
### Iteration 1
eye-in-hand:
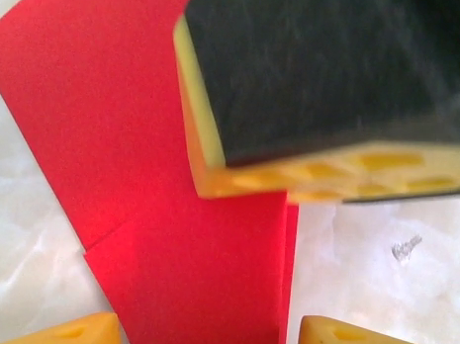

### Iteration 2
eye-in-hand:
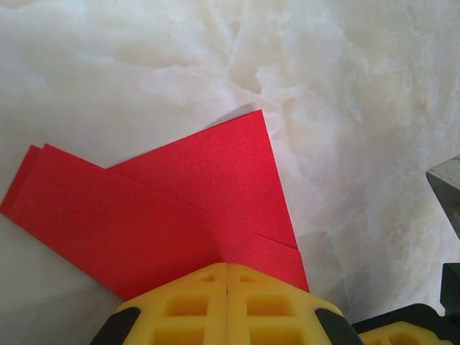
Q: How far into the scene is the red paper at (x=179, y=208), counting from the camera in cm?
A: The camera is 8.3 cm from the red paper at (x=179, y=208).
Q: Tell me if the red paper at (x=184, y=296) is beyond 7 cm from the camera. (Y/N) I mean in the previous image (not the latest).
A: Y
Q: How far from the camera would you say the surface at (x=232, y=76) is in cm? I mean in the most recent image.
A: 9.4 cm.
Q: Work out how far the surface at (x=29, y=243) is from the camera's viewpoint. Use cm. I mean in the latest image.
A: Roughly 6.3 cm.
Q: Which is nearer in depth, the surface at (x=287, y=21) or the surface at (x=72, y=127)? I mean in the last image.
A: The surface at (x=72, y=127) is in front.
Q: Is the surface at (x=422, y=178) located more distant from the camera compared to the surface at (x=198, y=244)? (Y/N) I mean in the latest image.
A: Y
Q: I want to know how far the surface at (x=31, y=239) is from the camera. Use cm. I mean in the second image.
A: Maybe 6.4 cm.
